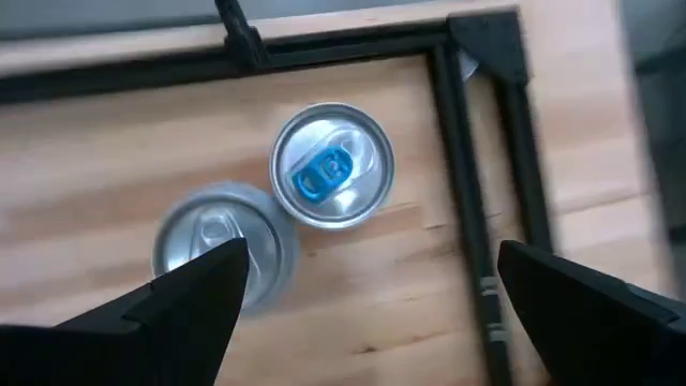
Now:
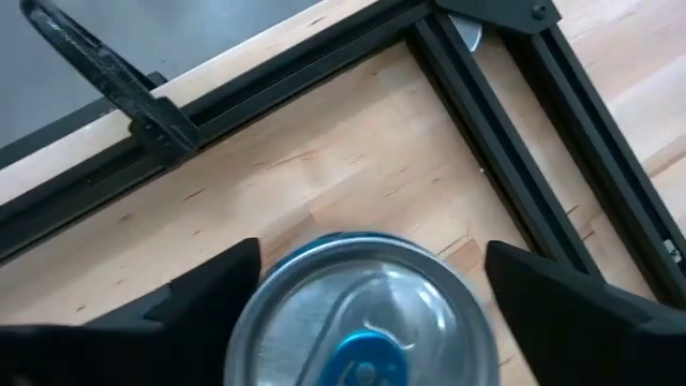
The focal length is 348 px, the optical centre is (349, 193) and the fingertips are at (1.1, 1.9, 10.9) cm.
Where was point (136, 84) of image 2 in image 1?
[243, 11]
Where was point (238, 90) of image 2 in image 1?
[302, 43]
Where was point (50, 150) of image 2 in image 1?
[165, 32]
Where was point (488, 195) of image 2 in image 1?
[442, 182]
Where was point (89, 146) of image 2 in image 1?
[191, 41]
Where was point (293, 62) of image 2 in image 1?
[345, 39]
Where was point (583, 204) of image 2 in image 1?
[506, 214]
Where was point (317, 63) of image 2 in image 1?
[361, 46]
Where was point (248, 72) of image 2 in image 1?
[313, 33]
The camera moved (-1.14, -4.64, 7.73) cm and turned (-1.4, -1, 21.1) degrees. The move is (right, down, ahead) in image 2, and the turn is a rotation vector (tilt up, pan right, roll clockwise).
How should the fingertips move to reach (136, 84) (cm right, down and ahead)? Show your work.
In image 1: (243, 11)
Lens distortion: small
With the camera's turn undone = (243, 11) rotated by (1.4, 1, -21.1) degrees = (188, 51)
Parallax in x = 188 − 136 = 52 px
Pixels from centre = 188 − 349 = -161 px
Depth = (focal length × move right − pixels from centre × move ahead) ÷ parallax = (348 × (-1.14) − (-161) × 7.73) ÷ 52 = (-396.72 − (-1244.53)) ÷ 52 = 847.81 ÷ 52 = 16.3 cm
Right of the camera = (x − centre x) × depth ÷ focal length = (136 − 349) × 16.3 ÷ 348 = -10.0 cm
Down from the camera = (y − centre y) × depth ÷ focal length = (84 − 193) × 16.3 ÷ 348 = -5.1 cm
Offset = (right, down, depth) − fingertips = (-10.0, -5.1, 16.3) − (1.1, 1.9, 10.9) = (-11.1, -7.0, 5.4) cm
Between the fingers? no
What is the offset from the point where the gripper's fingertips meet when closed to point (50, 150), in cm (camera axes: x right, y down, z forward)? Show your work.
In image 1: (165, 32)
Lens distortion: small
With the camera's turn undone = (165, 32) rotated by (1.4, 1, -21.1) degrees = (124, 100)
Parallax in x = 124 − 50 = 74 px
Pixels from centre = 124 − 349 = -225 px
Depth = (focal length × move right − pixels from centre × move ahead) ÷ parallax = (348 × (-1.14) − (-225) × 7.73) ÷ 74 = (-396.72 − (-1739.25)) ÷ 74 = 1342.53 ÷ 74 = 18.1 cm
Right of the camera ≈ -15.8 cm
Down from the camera ≈ -2.3 cm
Offset = (right, down, depth) − fingertips = (-15.8, -2.3, 18.1) − (1.1, 1.9, 10.9) = (-16.9, -4.2, 7.2) cm
Between the fingers? no
